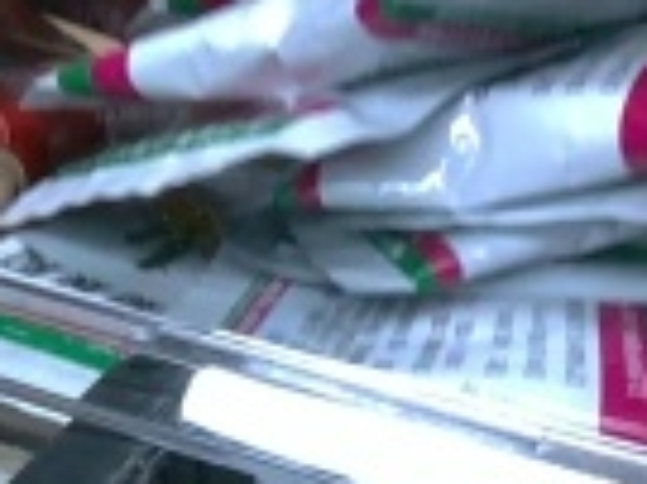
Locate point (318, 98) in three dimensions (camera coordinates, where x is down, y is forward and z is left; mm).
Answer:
(-18, 141, 0)

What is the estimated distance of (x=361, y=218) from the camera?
0.474 ft

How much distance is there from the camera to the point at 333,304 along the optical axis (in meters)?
0.14

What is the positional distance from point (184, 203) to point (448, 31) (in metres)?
0.04

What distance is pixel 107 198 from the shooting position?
0.16 meters

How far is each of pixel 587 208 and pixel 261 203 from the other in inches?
1.82

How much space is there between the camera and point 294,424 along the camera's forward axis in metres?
0.12

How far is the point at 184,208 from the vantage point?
15.3cm

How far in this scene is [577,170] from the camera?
127 millimetres

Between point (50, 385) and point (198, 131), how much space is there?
4.0 cm

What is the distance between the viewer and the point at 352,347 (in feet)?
0.42

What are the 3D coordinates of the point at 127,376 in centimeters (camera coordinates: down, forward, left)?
(1.6, 13.0, 2.3)

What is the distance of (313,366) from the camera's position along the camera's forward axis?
12.4cm

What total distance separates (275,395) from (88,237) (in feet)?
0.17

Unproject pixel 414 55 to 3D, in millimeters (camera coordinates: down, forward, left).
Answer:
(-24, 137, -12)

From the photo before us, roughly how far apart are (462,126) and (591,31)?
2.2 centimetres

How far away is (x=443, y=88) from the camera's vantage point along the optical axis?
0.14 metres
